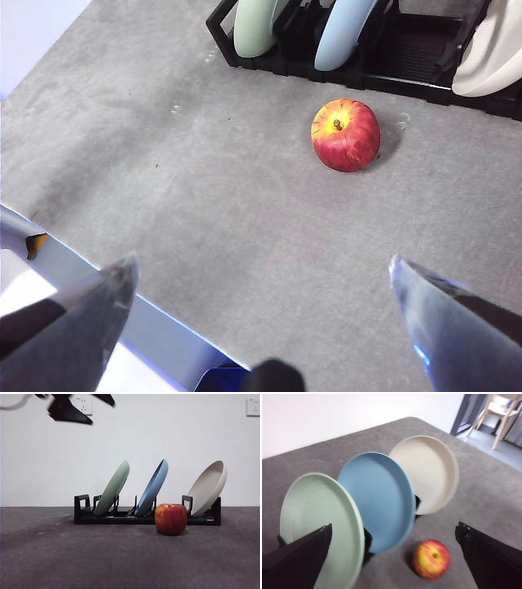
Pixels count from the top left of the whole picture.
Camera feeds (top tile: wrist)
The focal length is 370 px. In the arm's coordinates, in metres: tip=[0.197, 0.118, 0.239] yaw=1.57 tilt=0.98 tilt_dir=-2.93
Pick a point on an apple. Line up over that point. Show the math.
Apple: at (346, 135)
Spot straight below the gripper: (345, 365)
Gap right in the image ≈ 0.031 m
Gap up in the image ≈ 0.193 m
Image right, in the arm's axes = (cos(yaw), sin(yaw)) = (cos(1.57), sin(1.57)) = (0.001, 1.000)
Image up, in the arm's axes = (-sin(yaw), cos(yaw)) = (-1.000, 0.001)
Move = gap right * image right + gap up * image up = 0.031 * (0.001, 1.000) + 0.193 * (-1.000, 0.001) = (-0.193, 0.031) m
Target = tip + move = (0.197, 0.118) + (-0.193, 0.031) = (0.004, 0.149) m
Length of the move = sqrt((-0.193)^2 + 0.031^2) = 0.195 m
Lined up before the move (within 0.02 m)? 0.195 >= 0.02, so no
